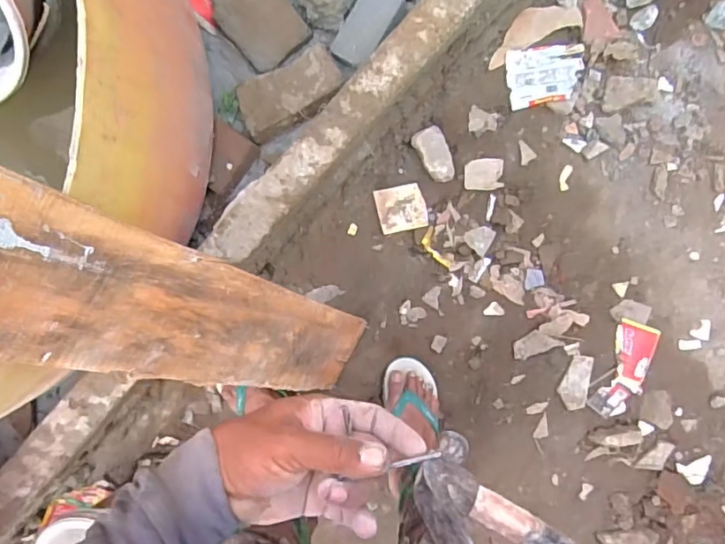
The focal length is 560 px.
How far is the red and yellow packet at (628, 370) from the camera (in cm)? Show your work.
Edge pixels: (642, 324), (606, 418)
Real size ≈ 21.2 cm
Size in pixels = √((642 − 606)² + (418 − 324)²) = 101 px
Depth = focal length × real size ÷ size in pixels = 560 × 21.2 ÷ 101 = 117.5 cm
